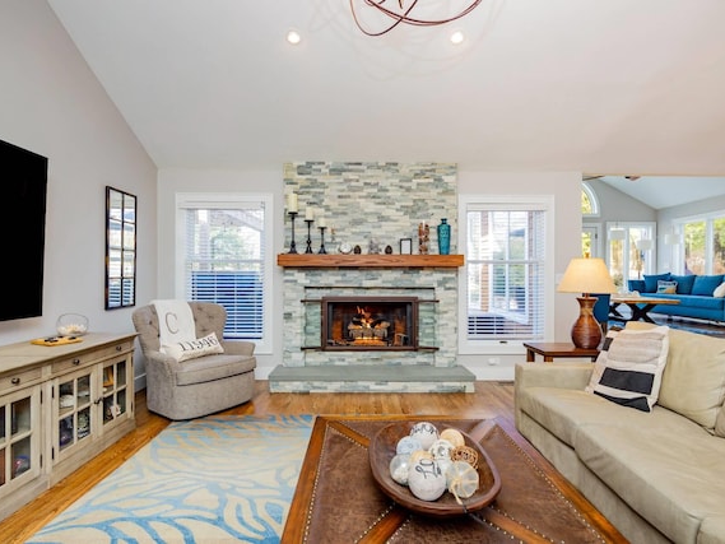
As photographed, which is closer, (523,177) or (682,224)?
(523,177)

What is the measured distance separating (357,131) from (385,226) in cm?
106

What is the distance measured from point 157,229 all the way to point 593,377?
4463mm

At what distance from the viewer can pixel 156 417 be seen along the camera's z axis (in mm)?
3206

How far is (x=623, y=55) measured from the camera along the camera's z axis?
3.18 m

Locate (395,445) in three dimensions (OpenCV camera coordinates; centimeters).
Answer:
(16, 81, 176)

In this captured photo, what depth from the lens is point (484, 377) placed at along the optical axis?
171 inches

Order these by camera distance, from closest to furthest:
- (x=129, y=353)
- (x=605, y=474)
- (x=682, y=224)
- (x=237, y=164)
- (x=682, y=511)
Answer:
(x=682, y=511) < (x=605, y=474) < (x=129, y=353) < (x=237, y=164) < (x=682, y=224)

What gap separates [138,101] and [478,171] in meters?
3.61

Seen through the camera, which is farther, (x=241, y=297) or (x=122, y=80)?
(x=241, y=297)

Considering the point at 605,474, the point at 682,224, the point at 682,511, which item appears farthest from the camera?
the point at 682,224

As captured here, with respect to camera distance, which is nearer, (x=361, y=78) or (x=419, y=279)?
(x=361, y=78)

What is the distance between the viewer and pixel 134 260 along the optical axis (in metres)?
3.86

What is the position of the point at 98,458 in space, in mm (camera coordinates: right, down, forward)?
(-1768, 1247, 2509)

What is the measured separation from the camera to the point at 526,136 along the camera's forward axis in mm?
3956

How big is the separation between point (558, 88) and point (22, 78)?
423cm

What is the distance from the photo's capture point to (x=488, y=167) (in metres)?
4.36

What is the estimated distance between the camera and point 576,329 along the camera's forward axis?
3.15 m

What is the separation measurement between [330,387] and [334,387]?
0.04 meters

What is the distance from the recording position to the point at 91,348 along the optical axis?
2454 mm

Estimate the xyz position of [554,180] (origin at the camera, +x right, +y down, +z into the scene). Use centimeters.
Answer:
(227, -108, 444)

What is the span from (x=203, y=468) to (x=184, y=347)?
119cm

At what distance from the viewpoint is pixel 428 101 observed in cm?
358
